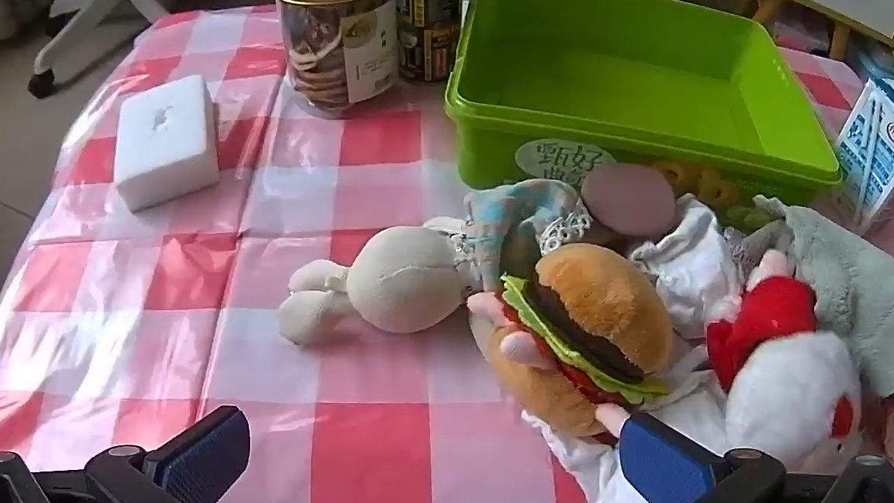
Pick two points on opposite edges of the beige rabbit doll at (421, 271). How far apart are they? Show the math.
True span ≈ 16.5 cm
Edges: (282, 333), (580, 202)
Span in pixels = √((580 − 282)² + (333 − 202)²) = 326 px
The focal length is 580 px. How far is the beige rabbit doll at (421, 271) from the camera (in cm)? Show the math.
Depth = focal length × true span / span in pixels = 580 × 16.5 / 326 = 29.4 cm
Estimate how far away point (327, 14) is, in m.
0.34
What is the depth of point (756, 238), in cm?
27.2
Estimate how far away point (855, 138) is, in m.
0.33
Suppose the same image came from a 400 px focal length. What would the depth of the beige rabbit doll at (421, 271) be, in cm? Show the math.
Depth = focal length × true span / span in pixels = 400 × 16.5 / 326 = 20.2 cm
